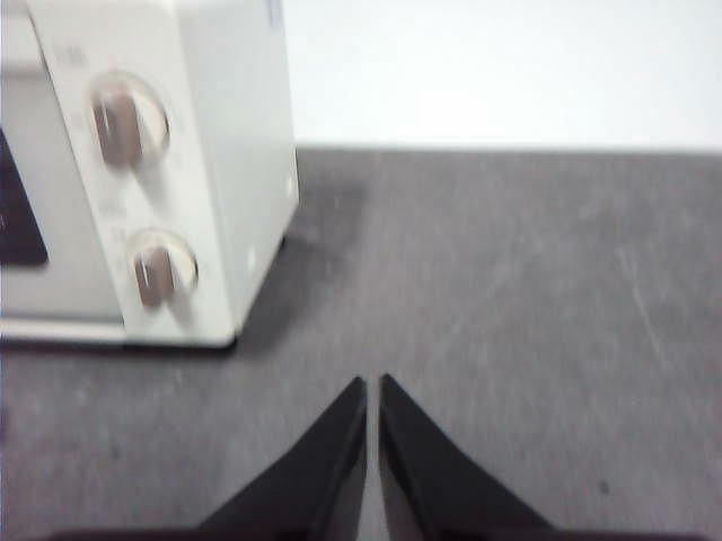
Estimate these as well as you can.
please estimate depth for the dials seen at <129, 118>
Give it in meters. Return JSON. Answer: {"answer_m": 0.223}
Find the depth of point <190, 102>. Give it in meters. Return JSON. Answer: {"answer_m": 0.226}
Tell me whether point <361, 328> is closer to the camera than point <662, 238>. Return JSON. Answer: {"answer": true}
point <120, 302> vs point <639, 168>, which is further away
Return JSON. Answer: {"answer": "point <639, 168>"}
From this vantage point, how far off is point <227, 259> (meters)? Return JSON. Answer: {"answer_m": 0.275}
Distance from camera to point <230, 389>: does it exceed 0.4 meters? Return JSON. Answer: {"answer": false}
